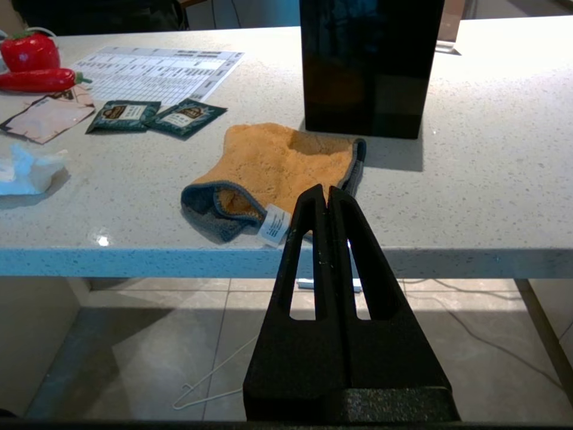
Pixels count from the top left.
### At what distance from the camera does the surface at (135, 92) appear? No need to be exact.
24 inches

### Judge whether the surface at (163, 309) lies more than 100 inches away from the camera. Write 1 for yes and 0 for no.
0

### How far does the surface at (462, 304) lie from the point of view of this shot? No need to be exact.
55 inches

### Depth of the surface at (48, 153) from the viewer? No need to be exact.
19 inches

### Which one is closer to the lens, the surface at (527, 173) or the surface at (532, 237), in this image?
the surface at (532, 237)

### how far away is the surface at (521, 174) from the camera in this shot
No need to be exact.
15 inches

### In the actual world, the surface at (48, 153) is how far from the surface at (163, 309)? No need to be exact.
43 inches

